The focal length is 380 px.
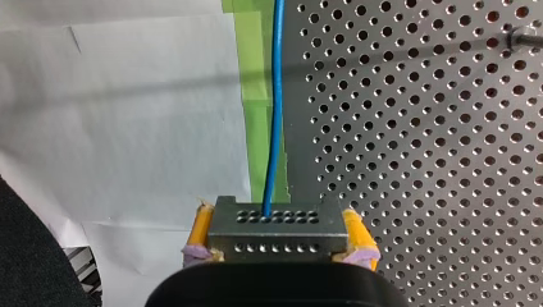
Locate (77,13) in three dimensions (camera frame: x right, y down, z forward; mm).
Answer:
(-206, -159, 408)

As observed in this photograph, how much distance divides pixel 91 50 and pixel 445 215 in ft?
1.321

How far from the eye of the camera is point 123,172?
0.477 m

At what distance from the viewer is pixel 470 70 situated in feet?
1.053

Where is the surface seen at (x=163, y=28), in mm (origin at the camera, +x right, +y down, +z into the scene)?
(-110, -135, 386)

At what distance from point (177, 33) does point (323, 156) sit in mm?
190

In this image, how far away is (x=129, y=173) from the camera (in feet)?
1.558

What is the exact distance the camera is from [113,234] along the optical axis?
0.529 meters

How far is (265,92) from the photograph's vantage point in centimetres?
37.5

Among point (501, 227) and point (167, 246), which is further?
point (167, 246)

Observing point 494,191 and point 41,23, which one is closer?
point 494,191

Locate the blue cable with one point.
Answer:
(275, 104)

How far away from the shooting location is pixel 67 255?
1.816 ft

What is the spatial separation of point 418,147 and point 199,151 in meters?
0.226

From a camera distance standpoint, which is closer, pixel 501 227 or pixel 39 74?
pixel 501 227

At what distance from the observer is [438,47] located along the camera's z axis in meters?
0.324

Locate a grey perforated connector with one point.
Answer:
(275, 238)

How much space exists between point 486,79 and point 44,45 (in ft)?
1.484

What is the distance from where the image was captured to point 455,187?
0.356 m
